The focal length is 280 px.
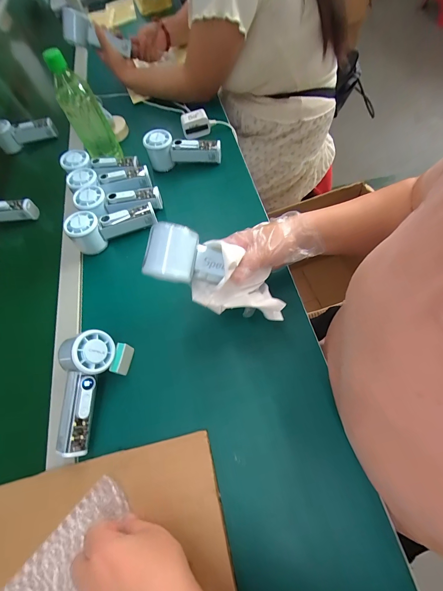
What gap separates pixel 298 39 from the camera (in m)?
0.58

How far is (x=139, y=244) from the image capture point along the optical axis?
538 millimetres

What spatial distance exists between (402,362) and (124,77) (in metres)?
0.95

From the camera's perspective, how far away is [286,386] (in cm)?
39.3

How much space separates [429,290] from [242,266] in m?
0.18

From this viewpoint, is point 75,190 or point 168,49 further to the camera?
point 168,49

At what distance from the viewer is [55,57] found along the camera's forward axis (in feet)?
1.50

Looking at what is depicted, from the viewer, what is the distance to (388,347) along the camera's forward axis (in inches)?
8.95

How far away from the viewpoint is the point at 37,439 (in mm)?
742

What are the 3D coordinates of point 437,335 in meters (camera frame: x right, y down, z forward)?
(0.158, 0.029, 0.204)

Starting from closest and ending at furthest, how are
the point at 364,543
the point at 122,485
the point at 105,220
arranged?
the point at 364,543 → the point at 122,485 → the point at 105,220

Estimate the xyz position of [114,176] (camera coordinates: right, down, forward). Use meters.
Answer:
(-0.205, -0.228, 0.534)

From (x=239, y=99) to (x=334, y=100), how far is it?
250mm

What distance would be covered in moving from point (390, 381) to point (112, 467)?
0.33m

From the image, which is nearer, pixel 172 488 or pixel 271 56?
pixel 172 488

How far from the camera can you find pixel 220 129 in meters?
0.61

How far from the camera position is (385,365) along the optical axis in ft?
0.73

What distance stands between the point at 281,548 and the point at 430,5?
294.7 cm

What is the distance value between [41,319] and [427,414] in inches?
32.71

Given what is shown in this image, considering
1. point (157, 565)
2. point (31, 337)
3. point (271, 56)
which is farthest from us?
point (31, 337)

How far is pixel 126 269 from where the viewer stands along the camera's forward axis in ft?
1.84

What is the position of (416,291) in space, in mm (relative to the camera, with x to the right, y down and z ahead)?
(159, -3, 226)

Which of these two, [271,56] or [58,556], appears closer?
[58,556]
